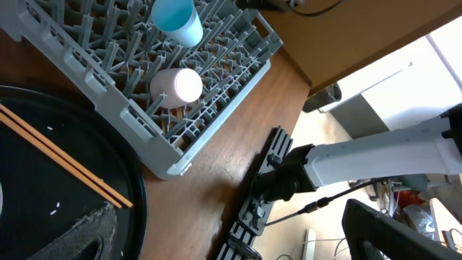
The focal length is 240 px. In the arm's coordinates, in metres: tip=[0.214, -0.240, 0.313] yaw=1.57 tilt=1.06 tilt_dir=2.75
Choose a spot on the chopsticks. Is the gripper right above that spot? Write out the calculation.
Chopsticks: pixel (65, 162)
Where the gripper would land: (101, 240)
Gap right in the image ≈ -0.074 m
Gap up in the image ≈ 0.099 m
Image right, in the arm's axes = (cos(yaw), sin(yaw)) = (cos(1.57), sin(1.57)) = (0.001, 1.000)
Image up, in the arm's axes = (-sin(yaw), cos(yaw)) = (-1.000, 0.001)
Move = gap right × image right + gap up × image up = -0.074 × (0.001, 1.000) + 0.099 × (-1.000, 0.001) = (-0.099, -0.074) m
Target = tip + move = (0.214, -0.240) + (-0.099, -0.074) = (0.115, -0.314) m
Distance to move = √((-0.099)² + (-0.074)²) = 0.124 m
Lined up (within 0.02 m)? 0.124 ≥ 0.02, so no
